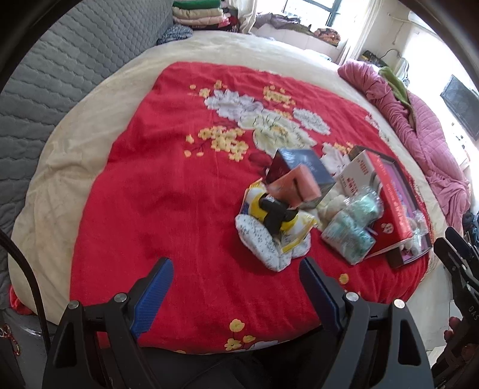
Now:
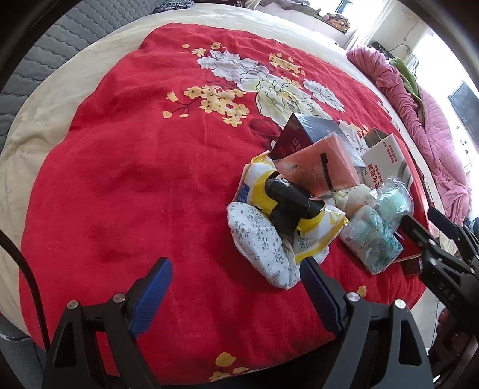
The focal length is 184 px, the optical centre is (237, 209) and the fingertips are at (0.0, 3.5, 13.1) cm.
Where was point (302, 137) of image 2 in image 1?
[285, 166]
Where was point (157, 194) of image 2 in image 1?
[187, 212]
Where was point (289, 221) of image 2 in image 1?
[276, 224]
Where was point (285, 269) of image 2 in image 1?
[275, 256]
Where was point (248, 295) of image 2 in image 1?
[251, 275]
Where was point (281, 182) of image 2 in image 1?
[269, 200]
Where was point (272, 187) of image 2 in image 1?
[263, 203]
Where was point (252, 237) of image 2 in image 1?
[251, 234]
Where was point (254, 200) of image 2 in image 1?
[252, 212]
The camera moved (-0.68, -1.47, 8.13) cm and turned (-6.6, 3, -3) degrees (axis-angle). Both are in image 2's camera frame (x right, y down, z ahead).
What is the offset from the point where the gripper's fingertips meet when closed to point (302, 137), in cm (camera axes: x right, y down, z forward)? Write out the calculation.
In image 1: (285, 166)
Lens distortion: too large to triangulate
Depth ≈ 16.4 cm
Right of the camera ≈ 6.4 cm
Down from the camera ≈ -7.1 cm
From the fingertips = (right, down, depth) - fingertips = (6.4, -7.1, 16.4) - (0.0, 3.5, 13.1) = (6.4, -10.6, 3.3) cm
If I closed now, would that point be between the fingertips? no
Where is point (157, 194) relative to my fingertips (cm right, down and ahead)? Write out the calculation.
In image 1: (187, 212)
Lens distortion: too large to triangulate
Depth ≈ 15.3 cm
Right of the camera ≈ -7.1 cm
Down from the camera ≈ -1.3 cm
From the fingertips = (right, down, depth) - fingertips = (-7.1, -1.3, 15.3) - (0.0, 3.5, 13.1) = (-7.1, -4.8, 2.2) cm
If I closed now, would that point be between the fingertips? no
